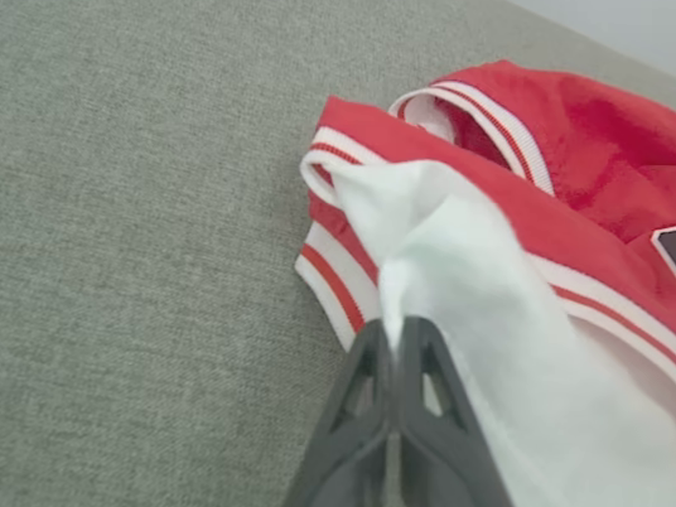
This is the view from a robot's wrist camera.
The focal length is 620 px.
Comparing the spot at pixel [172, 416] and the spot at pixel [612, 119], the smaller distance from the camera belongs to the spot at pixel [172, 416].
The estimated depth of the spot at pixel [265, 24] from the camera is 25 centimetres.
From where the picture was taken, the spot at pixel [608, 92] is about 23 centimetres away.
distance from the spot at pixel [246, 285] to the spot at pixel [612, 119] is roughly 15 centimetres
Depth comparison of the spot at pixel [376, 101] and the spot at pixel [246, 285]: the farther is the spot at pixel [376, 101].
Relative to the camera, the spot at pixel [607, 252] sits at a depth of 18 centimetres.
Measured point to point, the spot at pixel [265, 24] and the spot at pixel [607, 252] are 16 centimetres apart.
